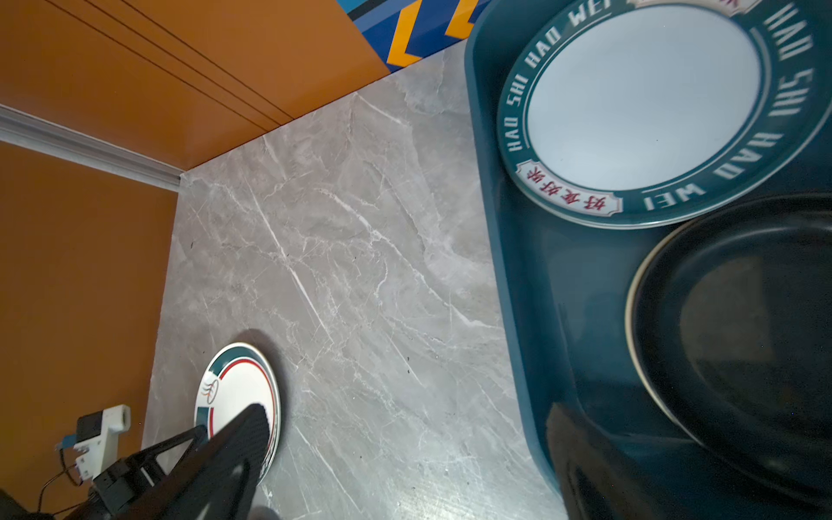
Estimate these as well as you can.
Depth-wise, along the approach, the black plate at pixel (729, 300) lies in front of the fingers by 3.3 in.
To line the gripper up with the top plate at pixel (660, 102), it should move 6.9 in to the right and 3.4 in up.
The remaining forward travel before the fingers are even with the top plate at pixel (660, 102) is 6.5 in.
In the photo, the black plate at pixel (729, 300) is found to the right of the gripper.
